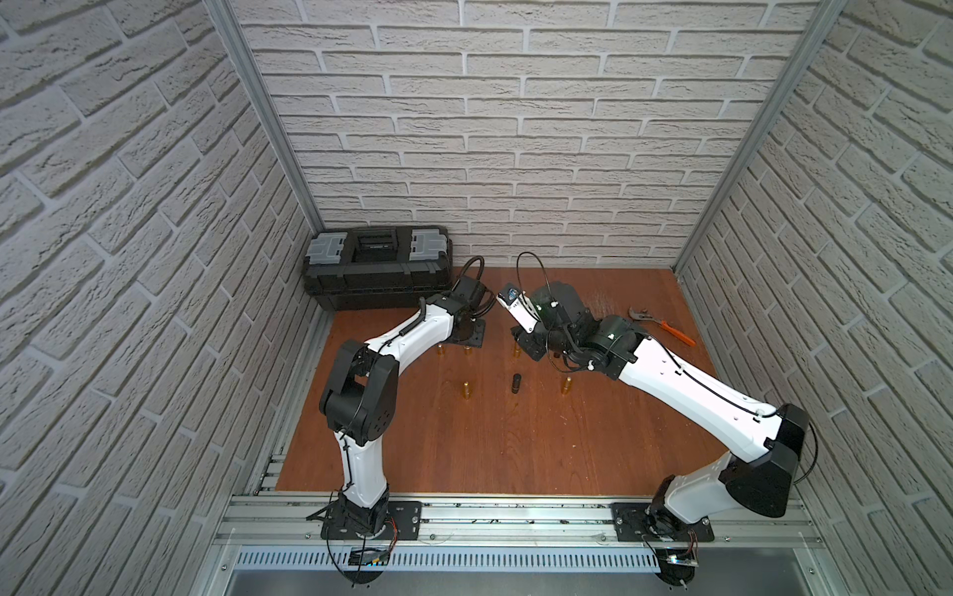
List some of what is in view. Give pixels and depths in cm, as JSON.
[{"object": "black plastic toolbox", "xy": [381, 266], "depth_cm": 98.3}]
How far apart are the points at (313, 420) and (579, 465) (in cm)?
65.8
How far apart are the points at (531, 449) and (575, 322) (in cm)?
45.1
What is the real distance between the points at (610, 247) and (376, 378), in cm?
95.6
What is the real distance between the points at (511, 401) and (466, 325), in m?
0.303
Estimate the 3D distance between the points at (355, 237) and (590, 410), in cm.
78.9
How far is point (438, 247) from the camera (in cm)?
103.3
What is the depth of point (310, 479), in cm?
81.4
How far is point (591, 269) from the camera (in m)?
1.237
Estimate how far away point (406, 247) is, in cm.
103.2
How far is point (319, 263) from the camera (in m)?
0.987
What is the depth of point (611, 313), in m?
1.109
